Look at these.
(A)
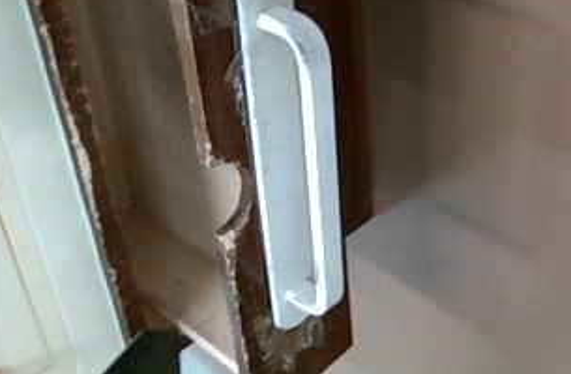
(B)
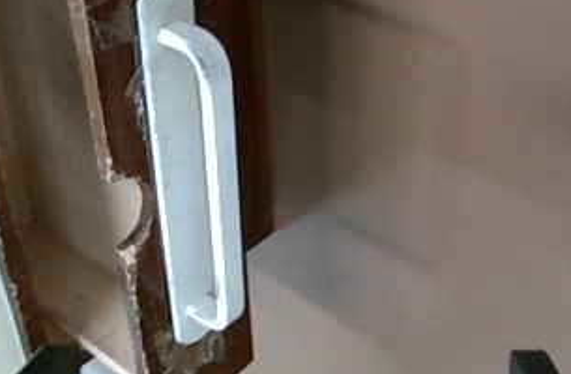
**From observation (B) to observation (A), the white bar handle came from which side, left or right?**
Left

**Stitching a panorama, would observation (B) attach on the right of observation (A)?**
Yes

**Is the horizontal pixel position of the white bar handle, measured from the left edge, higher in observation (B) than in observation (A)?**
No

